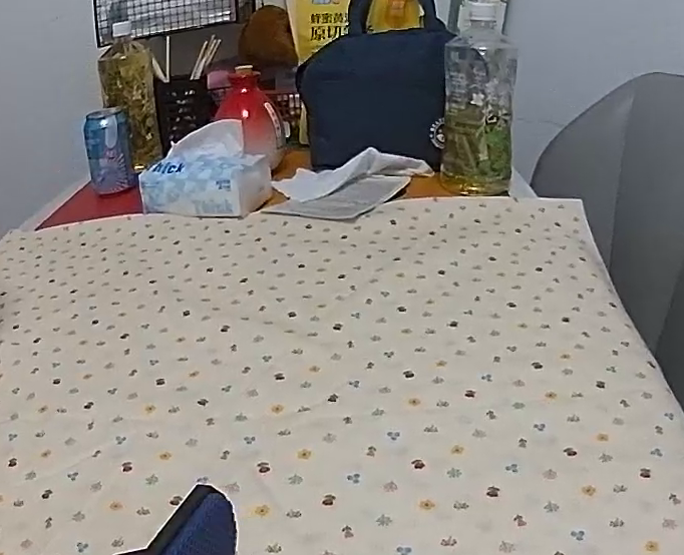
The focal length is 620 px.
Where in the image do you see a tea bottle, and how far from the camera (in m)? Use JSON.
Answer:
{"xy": [479, 107], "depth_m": 0.684}

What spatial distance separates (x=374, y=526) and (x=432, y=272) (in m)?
0.287

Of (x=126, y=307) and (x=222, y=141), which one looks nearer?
(x=126, y=307)

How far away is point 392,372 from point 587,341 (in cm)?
15.0

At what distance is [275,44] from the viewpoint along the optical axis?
100.6 cm

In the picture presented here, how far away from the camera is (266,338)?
0.468 m

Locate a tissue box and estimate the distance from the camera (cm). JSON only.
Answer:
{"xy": [204, 182], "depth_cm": 67.8}

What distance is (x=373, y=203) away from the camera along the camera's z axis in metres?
0.712

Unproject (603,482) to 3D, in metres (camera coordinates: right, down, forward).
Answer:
(0.142, 0.115, 0.308)

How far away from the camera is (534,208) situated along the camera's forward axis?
2.191 ft

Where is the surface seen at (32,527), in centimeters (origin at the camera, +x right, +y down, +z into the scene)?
(-18.8, 13.8, 30.8)

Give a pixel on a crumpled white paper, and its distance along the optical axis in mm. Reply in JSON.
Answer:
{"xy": [390, 163], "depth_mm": 783}

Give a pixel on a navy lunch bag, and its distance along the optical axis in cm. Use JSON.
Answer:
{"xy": [377, 77], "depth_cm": 76.0}

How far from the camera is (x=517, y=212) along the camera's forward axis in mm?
663

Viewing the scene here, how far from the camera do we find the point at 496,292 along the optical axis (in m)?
0.511

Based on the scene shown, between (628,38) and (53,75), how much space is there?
1.104 metres

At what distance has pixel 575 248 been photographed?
1.920 feet

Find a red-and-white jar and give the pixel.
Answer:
(252, 112)

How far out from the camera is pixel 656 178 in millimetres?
748

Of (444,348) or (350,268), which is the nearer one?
(444,348)

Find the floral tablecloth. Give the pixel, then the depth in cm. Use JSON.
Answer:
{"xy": [327, 378], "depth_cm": 41.9}

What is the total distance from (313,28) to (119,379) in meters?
0.656

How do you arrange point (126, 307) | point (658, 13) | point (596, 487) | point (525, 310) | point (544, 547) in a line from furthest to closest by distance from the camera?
point (658, 13) → point (126, 307) → point (525, 310) → point (596, 487) → point (544, 547)
